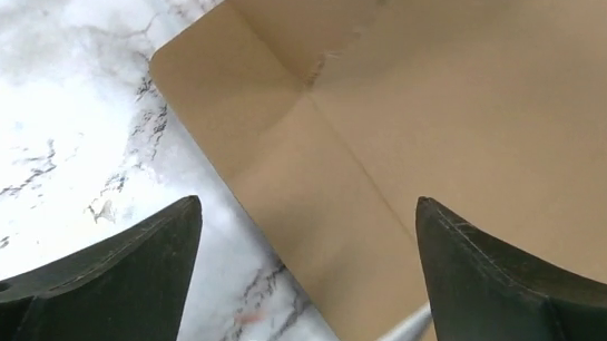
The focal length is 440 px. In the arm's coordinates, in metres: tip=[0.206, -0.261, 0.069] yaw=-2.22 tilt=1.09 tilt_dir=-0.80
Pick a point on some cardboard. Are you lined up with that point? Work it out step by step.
Cardboard: at (505, 91)
Spot straight below the gripper: (281, 216)
Gap right in the image ≈ 0.125 m
Gap up in the image ≈ 0.071 m
Image right, in the arm's axes = (cos(yaw), sin(yaw)) = (cos(-2.22), sin(-2.22)) = (-0.605, -0.797)
Image up, in the arm's axes = (-sin(yaw), cos(yaw)) = (0.797, -0.605)
Move = gap right × image right + gap up × image up = 0.125 × (-0.605, -0.797) + 0.071 × (0.797, -0.605) = (-0.019, -0.143) m
Target = tip + move = (0.206, -0.261) + (-0.019, -0.143) = (0.187, -0.404) m
Length of the move = √((-0.019)² + (-0.143)²) = 0.144 m
Lined up (within 0.02 m)? 0.144 ≥ 0.02, so no
